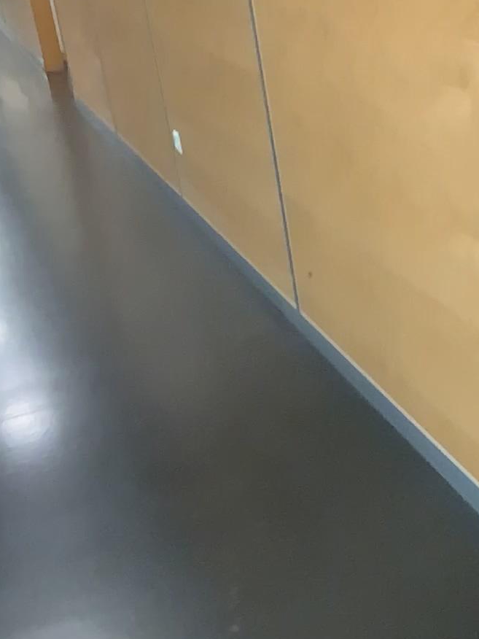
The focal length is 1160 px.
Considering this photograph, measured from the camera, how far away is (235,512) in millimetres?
2751

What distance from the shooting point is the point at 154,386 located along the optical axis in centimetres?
348

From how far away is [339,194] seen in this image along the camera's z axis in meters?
2.96

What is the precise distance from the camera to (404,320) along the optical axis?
107 inches

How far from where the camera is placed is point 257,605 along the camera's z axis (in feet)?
7.86

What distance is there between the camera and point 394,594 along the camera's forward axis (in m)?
2.35

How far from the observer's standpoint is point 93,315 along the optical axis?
4100 mm

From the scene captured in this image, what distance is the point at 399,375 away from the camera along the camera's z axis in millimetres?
2880

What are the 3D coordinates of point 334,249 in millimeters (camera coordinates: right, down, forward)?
(254, -188, 3111)

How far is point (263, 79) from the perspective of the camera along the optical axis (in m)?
3.38

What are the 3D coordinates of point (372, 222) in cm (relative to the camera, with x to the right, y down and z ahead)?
(32, -23, 277)

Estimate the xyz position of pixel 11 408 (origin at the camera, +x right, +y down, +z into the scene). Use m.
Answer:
(-0.66, 0.26, 3.50)
